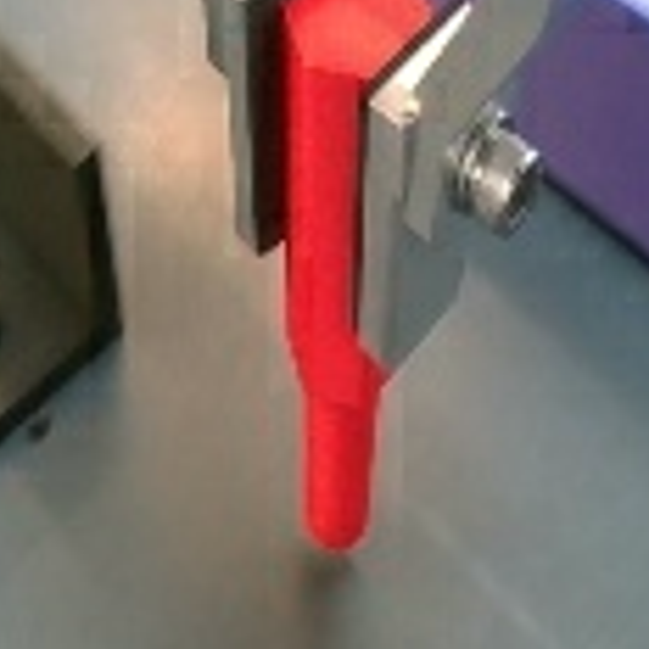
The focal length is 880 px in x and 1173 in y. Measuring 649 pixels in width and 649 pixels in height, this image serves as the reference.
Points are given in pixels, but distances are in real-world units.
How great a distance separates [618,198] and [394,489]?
0.096 meters

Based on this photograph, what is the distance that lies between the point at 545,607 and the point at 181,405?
98 millimetres

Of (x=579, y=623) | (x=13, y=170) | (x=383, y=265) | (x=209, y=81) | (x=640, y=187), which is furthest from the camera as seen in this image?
(x=209, y=81)

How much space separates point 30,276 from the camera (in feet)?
0.776

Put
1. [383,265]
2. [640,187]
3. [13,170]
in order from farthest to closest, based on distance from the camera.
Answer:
[640,187], [13,170], [383,265]

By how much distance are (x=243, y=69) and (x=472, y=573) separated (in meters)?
0.113

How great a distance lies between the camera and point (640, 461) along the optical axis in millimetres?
226

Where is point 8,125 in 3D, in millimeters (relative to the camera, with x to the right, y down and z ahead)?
(-78, -37, 217)

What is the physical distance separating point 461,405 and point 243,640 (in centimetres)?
7.6

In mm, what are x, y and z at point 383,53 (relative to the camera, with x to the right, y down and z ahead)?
(8, -29, 129)

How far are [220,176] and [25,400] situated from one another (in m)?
0.082

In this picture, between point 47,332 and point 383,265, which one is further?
point 47,332

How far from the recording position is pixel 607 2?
233 millimetres

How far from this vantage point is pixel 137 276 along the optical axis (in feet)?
0.810

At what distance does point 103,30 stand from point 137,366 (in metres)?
0.109

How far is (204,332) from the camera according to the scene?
238mm

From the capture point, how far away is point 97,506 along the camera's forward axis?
0.210 metres

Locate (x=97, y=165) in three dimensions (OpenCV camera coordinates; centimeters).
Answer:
(-5.2, -2.7, 20.2)

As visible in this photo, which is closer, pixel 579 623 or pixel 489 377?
pixel 579 623

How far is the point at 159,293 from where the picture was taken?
0.244m

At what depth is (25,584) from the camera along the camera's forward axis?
7.83 inches

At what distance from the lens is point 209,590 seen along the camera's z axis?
0.659ft

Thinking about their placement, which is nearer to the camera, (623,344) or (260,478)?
(260,478)
